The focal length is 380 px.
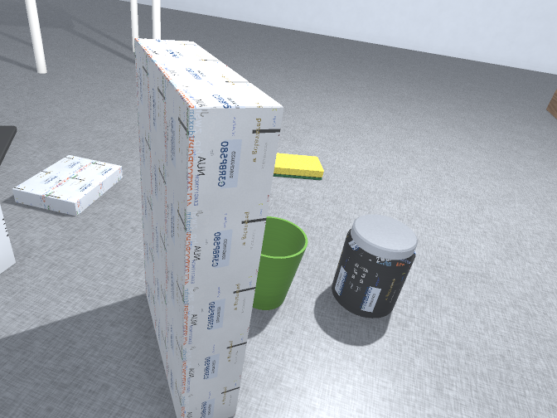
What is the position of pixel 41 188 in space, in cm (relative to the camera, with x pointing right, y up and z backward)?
(-38.3, 3.3, -60.0)

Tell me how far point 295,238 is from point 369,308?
0.419 feet

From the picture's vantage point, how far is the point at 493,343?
0.50m

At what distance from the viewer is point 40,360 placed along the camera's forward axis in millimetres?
380

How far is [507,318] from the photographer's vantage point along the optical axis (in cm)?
54.9

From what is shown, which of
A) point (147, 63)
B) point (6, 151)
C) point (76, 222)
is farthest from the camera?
point (6, 151)

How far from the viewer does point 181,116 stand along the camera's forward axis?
0.672 ft

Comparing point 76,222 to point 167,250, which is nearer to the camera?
point 167,250

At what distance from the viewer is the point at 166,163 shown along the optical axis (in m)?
0.26

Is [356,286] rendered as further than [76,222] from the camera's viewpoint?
No

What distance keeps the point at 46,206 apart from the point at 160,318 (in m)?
0.35

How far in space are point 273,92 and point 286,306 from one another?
1.06m

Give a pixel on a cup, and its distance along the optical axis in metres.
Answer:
(278,268), 0.440 metres

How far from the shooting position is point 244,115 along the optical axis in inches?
8.02

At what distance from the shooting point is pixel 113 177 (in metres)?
0.68

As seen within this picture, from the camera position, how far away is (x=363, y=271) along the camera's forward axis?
0.47m

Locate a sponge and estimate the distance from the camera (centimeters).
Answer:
(297,167), 81.7 centimeters

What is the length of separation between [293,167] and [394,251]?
1.326 feet

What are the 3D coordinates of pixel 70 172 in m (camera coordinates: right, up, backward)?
(-0.367, 0.065, -0.658)
